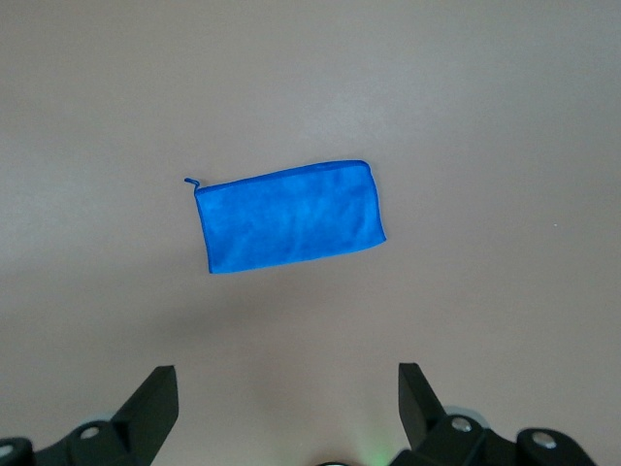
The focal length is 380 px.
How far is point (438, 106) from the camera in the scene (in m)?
0.586

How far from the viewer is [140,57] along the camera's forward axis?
0.571 meters

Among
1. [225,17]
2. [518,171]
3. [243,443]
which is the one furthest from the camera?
[243,443]

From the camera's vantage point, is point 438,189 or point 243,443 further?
point 243,443

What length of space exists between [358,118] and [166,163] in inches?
12.37

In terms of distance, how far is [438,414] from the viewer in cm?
11.4

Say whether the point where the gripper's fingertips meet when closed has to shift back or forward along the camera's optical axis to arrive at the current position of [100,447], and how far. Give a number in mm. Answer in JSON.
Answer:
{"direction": "back", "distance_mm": 65}

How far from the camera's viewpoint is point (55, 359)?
0.658 metres

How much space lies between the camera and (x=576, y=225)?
62.2 cm

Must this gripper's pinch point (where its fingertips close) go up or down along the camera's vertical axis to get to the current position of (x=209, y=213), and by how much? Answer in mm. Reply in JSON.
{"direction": "up", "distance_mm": 95}

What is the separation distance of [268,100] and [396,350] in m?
0.474

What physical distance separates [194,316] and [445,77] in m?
0.567

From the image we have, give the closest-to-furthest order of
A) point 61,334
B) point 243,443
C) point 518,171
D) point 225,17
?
point 225,17, point 518,171, point 61,334, point 243,443

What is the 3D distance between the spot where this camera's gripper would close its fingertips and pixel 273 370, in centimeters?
53.9

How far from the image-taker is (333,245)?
626 mm

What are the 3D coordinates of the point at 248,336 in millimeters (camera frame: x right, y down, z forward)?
(-112, 178, 655)

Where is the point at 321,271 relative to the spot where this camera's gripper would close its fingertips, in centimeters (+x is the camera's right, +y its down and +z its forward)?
(2.5, 0.2, 47.2)

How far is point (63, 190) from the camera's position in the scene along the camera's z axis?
0.606 metres

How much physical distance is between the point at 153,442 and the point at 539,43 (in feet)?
2.297

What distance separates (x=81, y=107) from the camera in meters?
0.583

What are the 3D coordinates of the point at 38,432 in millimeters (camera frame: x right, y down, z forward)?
(-502, 362, 681)

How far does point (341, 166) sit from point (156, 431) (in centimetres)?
51.3

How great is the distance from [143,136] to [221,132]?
12.5cm

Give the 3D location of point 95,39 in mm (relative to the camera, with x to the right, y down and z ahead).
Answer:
(-331, -297, 566)

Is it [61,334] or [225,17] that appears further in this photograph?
[61,334]

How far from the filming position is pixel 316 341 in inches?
25.91

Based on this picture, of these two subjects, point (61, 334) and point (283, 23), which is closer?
point (283, 23)
